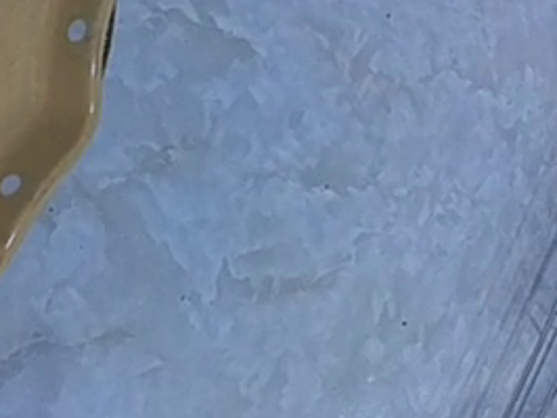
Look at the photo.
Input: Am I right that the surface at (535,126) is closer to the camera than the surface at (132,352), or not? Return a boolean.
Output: False
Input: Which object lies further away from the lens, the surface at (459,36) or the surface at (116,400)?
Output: The surface at (459,36)
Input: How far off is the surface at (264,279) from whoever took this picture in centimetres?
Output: Approx. 33.6 centimeters
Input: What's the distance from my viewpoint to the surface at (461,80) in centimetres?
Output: Approx. 42.4 centimeters
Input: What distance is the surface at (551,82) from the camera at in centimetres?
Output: Approx. 49.6 centimeters
